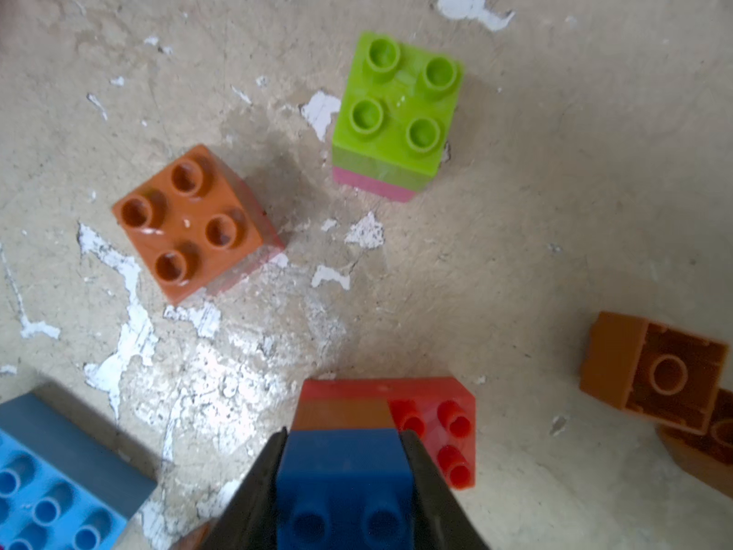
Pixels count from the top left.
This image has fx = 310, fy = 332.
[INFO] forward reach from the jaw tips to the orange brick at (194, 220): 2.1 centimetres
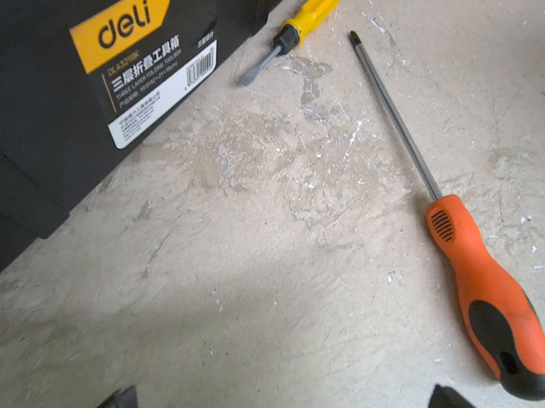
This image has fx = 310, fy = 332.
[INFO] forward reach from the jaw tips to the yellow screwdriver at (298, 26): 19.6 centimetres
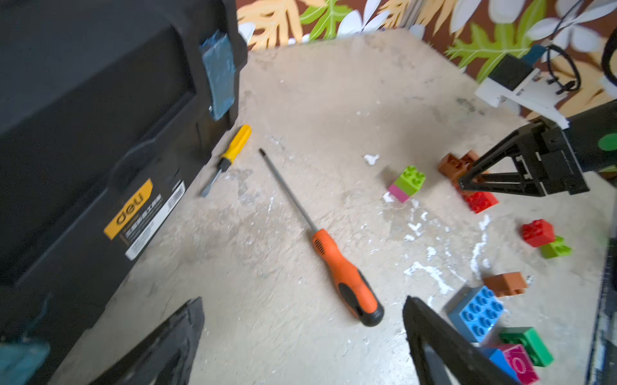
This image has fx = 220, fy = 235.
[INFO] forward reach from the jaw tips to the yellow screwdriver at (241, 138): 25.0 centimetres
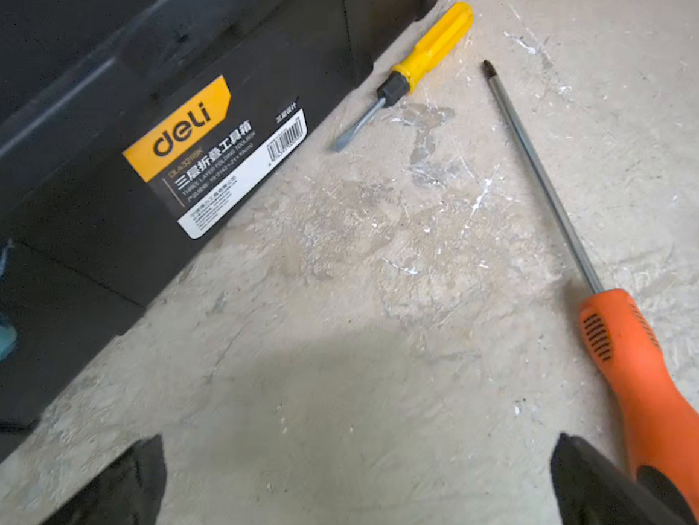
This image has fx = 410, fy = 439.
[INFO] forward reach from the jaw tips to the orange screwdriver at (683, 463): 2.4 centimetres
